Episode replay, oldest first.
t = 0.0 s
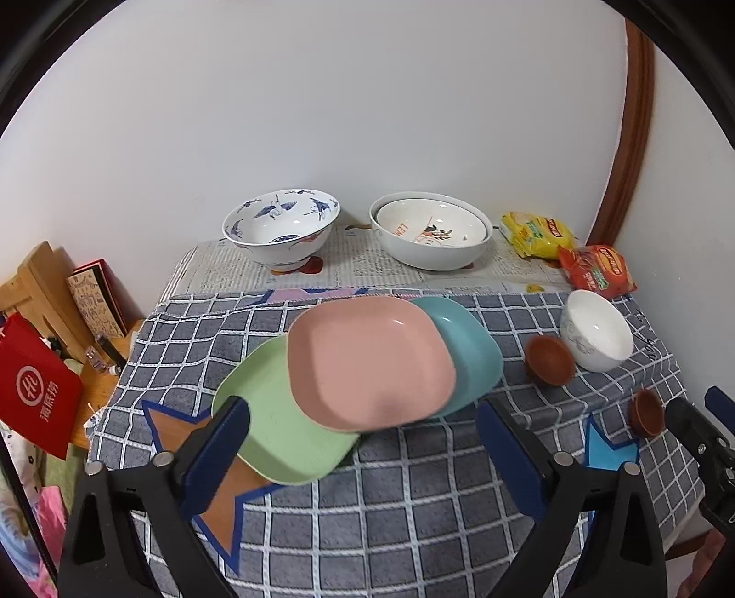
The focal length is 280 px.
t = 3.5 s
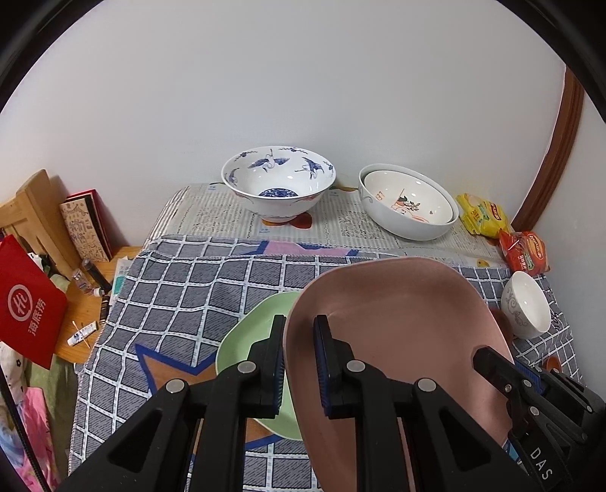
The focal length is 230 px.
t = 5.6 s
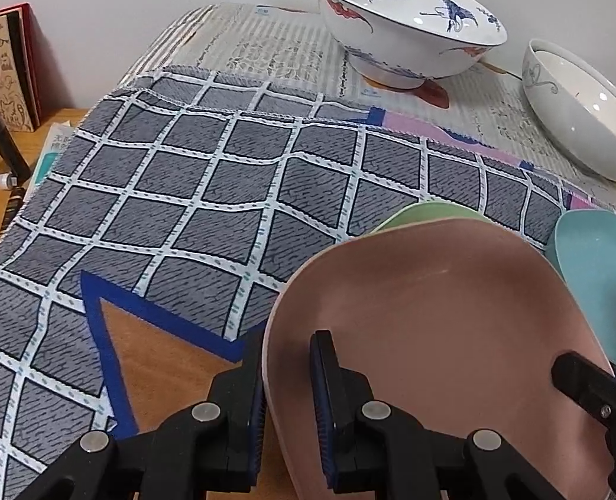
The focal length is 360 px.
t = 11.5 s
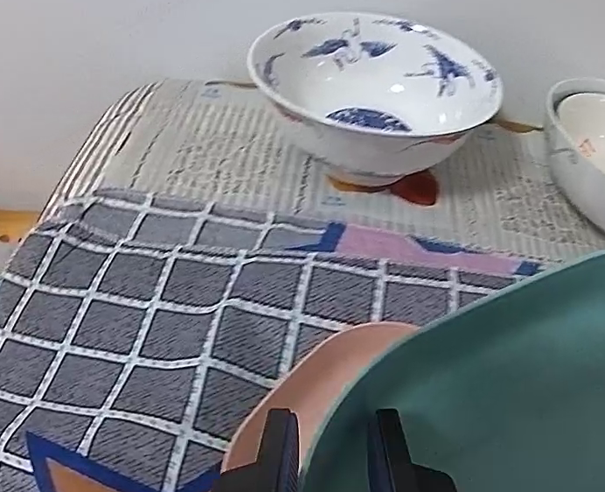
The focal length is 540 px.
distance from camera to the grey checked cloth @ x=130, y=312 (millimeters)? 299
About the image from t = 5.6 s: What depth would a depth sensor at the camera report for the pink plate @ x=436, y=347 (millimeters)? 142
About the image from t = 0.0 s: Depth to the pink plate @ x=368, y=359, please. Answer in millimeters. 275
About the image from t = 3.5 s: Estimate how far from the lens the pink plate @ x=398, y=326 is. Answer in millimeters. 141
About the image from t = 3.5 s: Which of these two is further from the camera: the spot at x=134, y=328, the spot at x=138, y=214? spot at x=138, y=214
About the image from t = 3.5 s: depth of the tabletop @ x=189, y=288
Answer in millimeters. 279
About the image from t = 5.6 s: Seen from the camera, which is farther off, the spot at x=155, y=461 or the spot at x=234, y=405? spot at x=234, y=405
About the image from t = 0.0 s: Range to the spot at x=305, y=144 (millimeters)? 408
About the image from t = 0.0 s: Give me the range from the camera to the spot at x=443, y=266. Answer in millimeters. 387
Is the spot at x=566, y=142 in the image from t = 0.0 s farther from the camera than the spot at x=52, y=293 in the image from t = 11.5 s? yes
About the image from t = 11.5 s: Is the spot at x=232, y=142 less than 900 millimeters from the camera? yes
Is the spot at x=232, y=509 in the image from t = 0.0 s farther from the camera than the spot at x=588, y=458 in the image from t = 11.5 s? yes
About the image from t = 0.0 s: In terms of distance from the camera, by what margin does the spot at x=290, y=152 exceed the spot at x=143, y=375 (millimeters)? 137
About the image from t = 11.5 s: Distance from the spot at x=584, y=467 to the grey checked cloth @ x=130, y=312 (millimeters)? 249
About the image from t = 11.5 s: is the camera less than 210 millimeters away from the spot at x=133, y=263 no
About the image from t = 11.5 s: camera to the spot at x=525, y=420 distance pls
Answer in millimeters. 129
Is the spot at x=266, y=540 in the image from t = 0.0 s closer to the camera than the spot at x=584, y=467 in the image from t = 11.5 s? no
